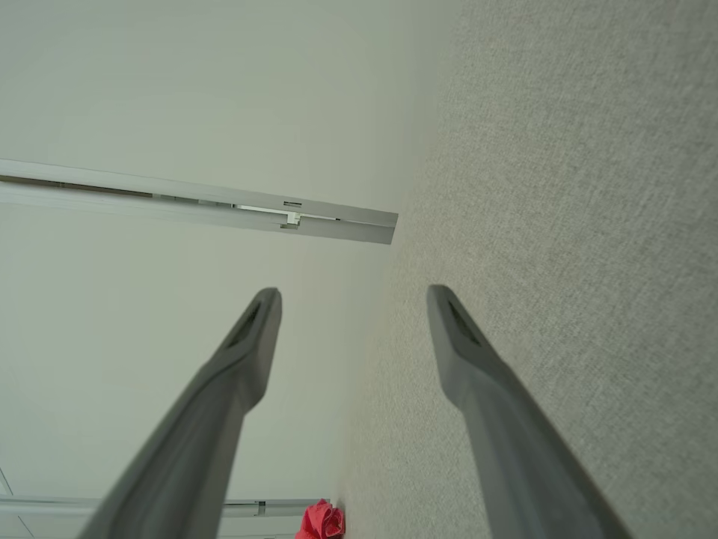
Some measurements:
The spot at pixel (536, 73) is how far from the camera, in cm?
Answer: around 21.0 centimeters
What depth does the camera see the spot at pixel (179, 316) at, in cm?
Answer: around 82.6 centimeters
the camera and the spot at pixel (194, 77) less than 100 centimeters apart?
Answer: yes
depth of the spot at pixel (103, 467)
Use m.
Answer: around 1.030 meters
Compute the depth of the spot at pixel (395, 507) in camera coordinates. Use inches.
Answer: around 13.5 inches
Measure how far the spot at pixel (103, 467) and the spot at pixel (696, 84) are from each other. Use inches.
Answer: around 55.4 inches
